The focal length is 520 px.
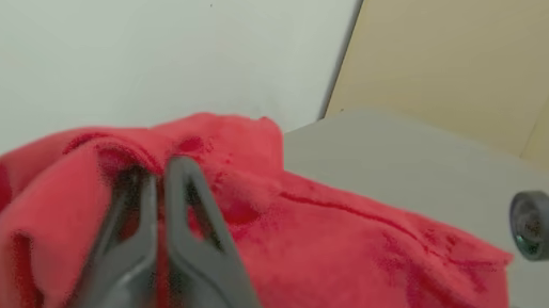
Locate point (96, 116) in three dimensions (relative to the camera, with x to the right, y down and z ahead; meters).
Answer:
(-0.286, -0.060, 0.813)

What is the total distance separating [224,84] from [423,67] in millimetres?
779

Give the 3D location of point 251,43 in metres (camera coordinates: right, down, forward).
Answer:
(-0.053, -0.257, 1.219)

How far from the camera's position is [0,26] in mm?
604

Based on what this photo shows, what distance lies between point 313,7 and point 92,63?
815 mm

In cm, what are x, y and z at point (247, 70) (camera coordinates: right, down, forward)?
(-6.4, -19.7, 124.8)

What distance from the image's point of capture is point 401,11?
169.6 cm

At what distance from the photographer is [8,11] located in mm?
607

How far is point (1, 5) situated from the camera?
59.6 cm

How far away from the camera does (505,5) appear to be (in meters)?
1.592

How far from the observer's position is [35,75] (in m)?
0.686

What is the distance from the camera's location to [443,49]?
1682 millimetres

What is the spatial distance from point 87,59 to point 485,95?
127.1 cm

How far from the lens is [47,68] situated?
703 millimetres

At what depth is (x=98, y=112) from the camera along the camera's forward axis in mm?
832
